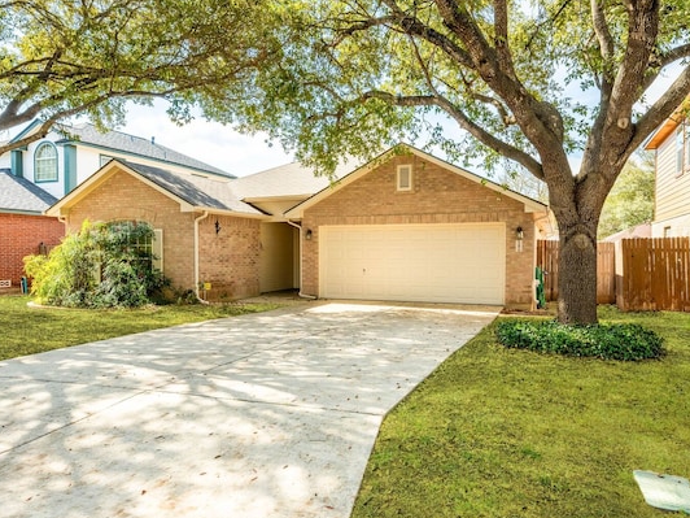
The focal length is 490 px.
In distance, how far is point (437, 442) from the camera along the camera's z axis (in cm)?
403

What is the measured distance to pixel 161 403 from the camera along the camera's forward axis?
16.7 feet

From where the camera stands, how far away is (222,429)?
14.3 ft

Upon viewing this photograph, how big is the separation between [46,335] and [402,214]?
9.62 meters

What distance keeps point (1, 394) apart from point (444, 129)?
9962 millimetres

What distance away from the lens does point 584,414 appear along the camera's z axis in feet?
15.5

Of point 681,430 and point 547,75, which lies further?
point 547,75

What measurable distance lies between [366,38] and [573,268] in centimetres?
691

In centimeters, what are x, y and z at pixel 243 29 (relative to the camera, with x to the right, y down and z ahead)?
(-215, -484, 1028)

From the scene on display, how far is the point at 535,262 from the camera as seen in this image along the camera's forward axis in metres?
13.7

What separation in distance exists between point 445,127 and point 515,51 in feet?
7.92

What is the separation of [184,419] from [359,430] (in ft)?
5.50

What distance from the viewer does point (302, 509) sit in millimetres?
3034

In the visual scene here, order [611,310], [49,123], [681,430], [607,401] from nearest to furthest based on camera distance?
[681,430], [607,401], [49,123], [611,310]

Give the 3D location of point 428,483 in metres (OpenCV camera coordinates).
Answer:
(0.58, 1.55, 3.34)

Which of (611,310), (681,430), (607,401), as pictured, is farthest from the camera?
(611,310)

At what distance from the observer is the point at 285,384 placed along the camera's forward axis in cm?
579

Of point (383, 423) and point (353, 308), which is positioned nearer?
point (383, 423)

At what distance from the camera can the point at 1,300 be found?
1548cm

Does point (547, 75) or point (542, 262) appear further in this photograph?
point (542, 262)

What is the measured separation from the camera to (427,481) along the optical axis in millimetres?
3377

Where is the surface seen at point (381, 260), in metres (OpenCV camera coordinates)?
(1.16, 0.05, 15.30)

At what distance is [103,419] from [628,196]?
35516 mm
